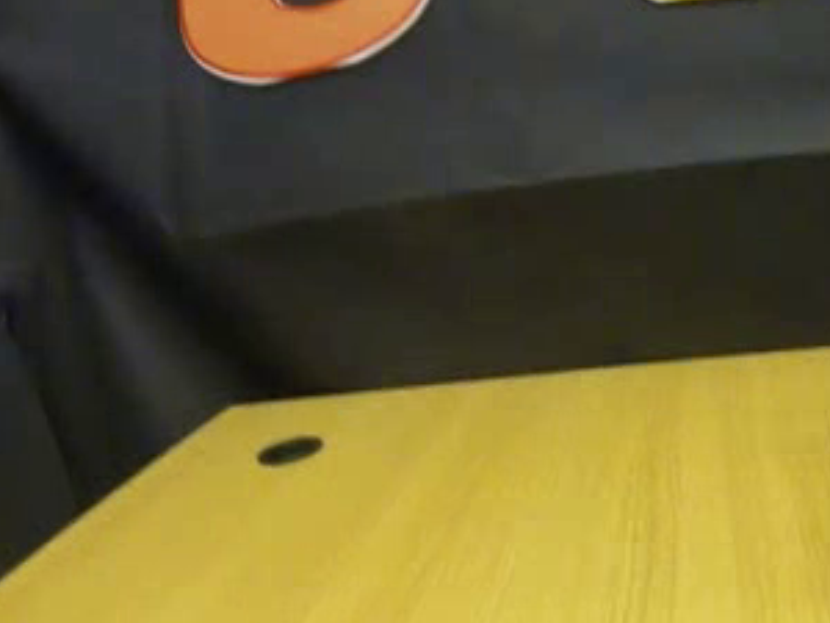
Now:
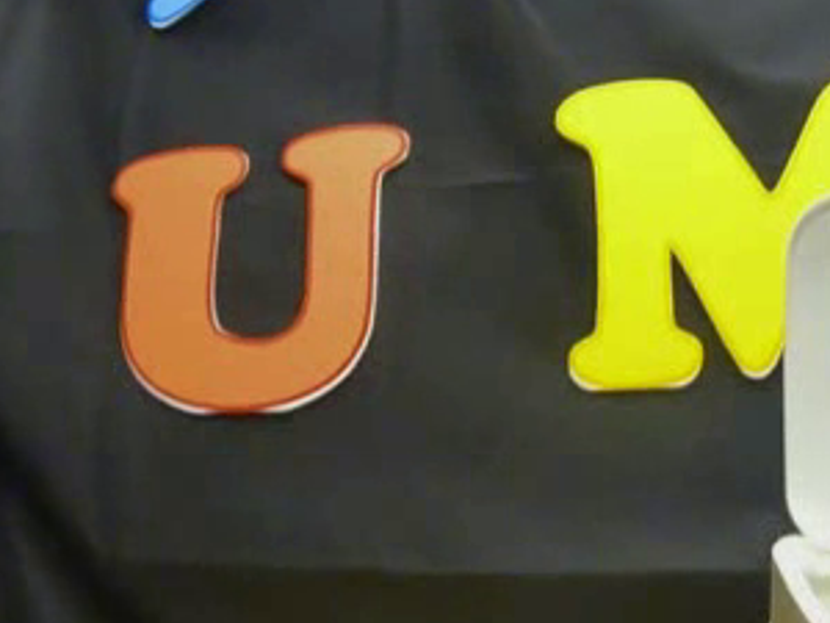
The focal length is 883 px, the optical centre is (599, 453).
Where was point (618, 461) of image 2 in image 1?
[697, 63]
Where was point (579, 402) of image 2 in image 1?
[651, 15]
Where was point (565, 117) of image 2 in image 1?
out of view
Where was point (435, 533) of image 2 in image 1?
[520, 158]
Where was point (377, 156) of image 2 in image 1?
out of view
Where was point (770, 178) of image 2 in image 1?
out of view
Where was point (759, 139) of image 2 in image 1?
out of view
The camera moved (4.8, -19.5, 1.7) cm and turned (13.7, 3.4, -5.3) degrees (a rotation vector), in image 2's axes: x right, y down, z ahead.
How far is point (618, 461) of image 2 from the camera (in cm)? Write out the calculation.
Match in image 1: (697, 63)
Lens distortion: too large to triangulate
Depth ≈ 74.8 cm
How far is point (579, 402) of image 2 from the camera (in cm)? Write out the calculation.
Match in image 1: (651, 15)
Lens distortion: too large to triangulate
Depth ≈ 74.8 cm
